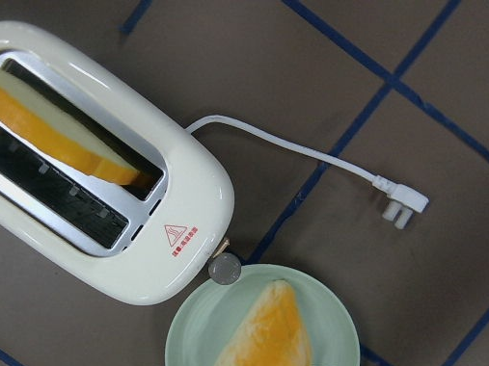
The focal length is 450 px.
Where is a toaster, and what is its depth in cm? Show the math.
Position in the image: (133, 241)
Edge pixels: (21, 238), (131, 89)
Span in pixels = √((131 - 21)² + (238 - 89)²) = 185 px
True span ≈ 13.0 cm
Distance from the camera = focal length × true span / span in pixels = 450 × 13.0 / 185 = 31.6 cm
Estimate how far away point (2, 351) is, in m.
0.489
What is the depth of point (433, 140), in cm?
45.4
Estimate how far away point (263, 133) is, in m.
0.452
